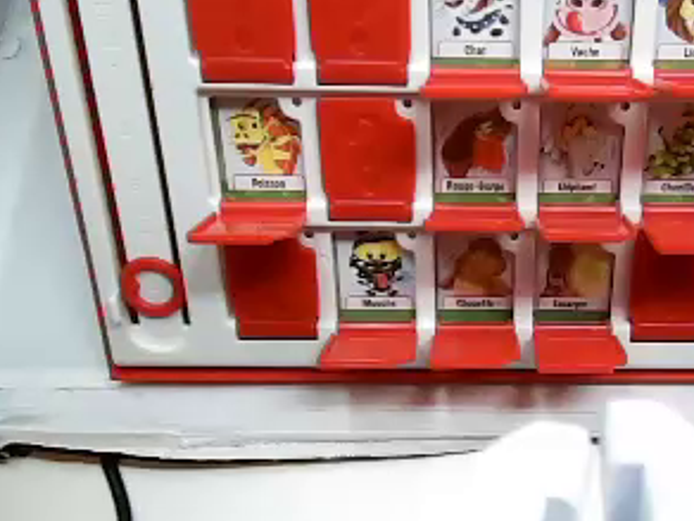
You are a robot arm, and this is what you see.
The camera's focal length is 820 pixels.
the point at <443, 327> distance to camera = 27 centimetres
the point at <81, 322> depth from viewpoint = 31 centimetres
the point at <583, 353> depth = 24 centimetres
